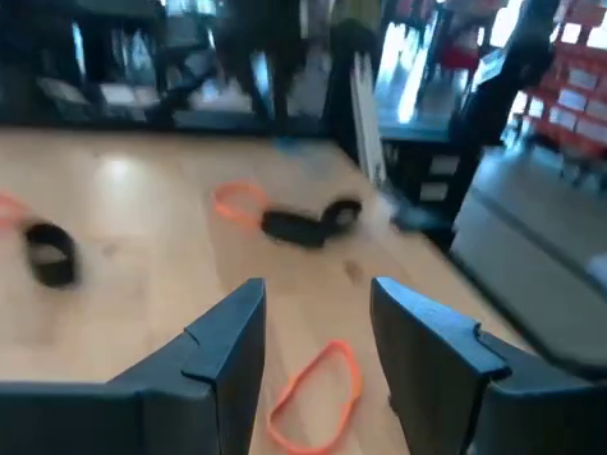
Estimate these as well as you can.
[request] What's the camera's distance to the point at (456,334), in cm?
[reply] 7.4 cm.
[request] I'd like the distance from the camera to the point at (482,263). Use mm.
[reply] 1916 mm.
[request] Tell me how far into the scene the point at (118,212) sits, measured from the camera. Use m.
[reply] 0.323 m.
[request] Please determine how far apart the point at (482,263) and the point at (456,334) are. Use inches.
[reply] 79.0 in.
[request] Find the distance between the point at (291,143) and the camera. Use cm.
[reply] 51.8 cm.
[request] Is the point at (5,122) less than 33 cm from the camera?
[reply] No.
